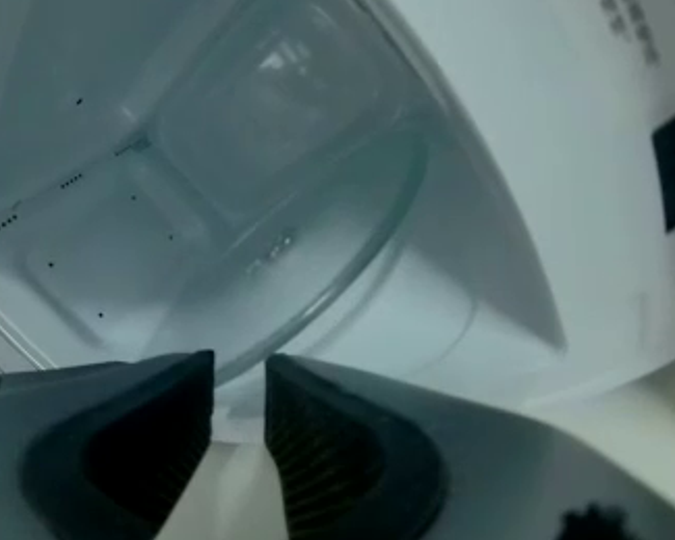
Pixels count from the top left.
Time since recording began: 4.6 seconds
Work out which of point (x=206, y=136) and point (x=148, y=96) is closer to the camera.
=> Point (x=148, y=96).
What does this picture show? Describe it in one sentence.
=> A gripper is held in front of a smooth white object with a clear, glossy section that has a curved rim.
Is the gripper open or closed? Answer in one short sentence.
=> The gripper is slightly open, with a narrow gap between its fingertips.
Is point (x=77, y=283) more remote from the camera than the point at (x=289, y=177)?
=> No.
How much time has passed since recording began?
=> 4.6 seconds
Estimate the camera's range to point (x=295, y=169). [centimeters]
=> ~32.5 cm.
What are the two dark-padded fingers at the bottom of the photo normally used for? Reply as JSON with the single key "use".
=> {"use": "grasping and holding objects"}
